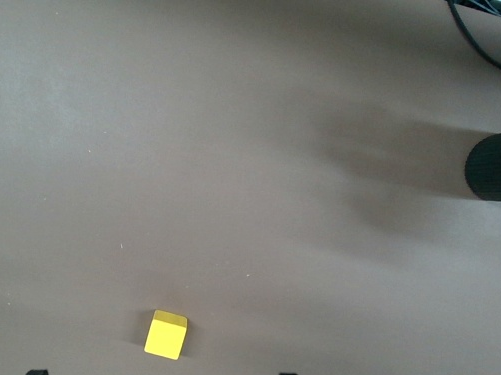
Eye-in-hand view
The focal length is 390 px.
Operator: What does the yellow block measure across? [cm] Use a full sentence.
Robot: In reality, the yellow block is 5.0 cm wide.
